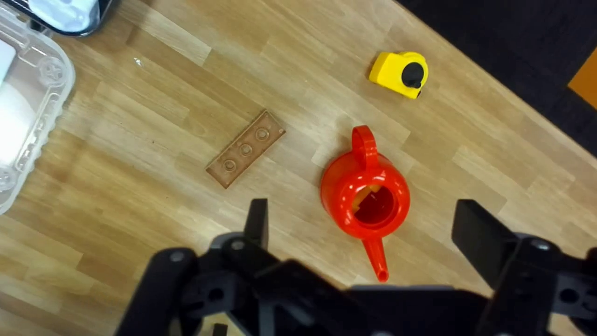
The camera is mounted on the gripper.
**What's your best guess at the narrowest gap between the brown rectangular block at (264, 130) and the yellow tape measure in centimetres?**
12.7

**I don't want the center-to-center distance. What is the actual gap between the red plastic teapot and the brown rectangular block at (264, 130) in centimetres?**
7.3

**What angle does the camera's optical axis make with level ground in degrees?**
76

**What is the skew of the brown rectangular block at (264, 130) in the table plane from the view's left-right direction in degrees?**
44

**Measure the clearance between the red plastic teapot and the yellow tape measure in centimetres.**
5.7

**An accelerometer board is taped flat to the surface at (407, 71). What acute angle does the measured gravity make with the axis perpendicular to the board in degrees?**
7

